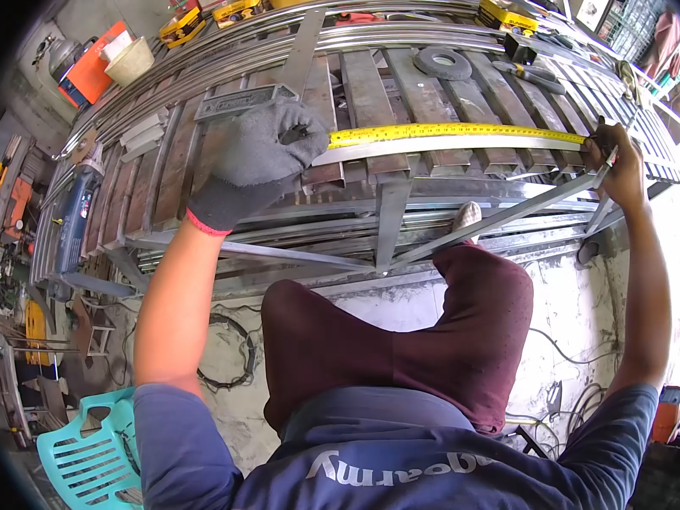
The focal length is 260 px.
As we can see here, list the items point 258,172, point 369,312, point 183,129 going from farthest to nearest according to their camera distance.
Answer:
1. point 369,312
2. point 183,129
3. point 258,172

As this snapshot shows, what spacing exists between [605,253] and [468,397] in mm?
1485

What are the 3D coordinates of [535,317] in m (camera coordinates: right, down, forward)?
(0.944, 0.303, 0.983)

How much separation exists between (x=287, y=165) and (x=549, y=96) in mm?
495

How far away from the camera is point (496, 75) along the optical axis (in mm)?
315

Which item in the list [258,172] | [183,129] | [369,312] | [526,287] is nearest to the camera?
[258,172]

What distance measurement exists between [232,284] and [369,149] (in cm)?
92.0

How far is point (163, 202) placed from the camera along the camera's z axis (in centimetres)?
30.6

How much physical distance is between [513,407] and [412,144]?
1253 mm

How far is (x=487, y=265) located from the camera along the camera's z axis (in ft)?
1.481

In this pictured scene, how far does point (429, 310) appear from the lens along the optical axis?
1050 millimetres

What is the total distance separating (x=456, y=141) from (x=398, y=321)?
2.900 ft

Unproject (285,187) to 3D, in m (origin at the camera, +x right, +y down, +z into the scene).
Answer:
(-0.055, -0.068, 0.256)

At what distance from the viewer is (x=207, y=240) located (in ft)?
0.824

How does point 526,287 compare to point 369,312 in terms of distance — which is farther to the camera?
point 369,312

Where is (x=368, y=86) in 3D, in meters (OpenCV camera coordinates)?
(0.036, -0.245, 0.323)

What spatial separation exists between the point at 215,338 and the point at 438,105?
127.0cm

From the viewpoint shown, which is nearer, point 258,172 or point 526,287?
point 258,172

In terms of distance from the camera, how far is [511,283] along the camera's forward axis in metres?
0.388

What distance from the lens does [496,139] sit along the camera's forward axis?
0.866 ft

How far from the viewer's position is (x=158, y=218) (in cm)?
30.1

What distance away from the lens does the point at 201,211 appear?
237 millimetres

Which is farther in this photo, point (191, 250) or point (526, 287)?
point (526, 287)
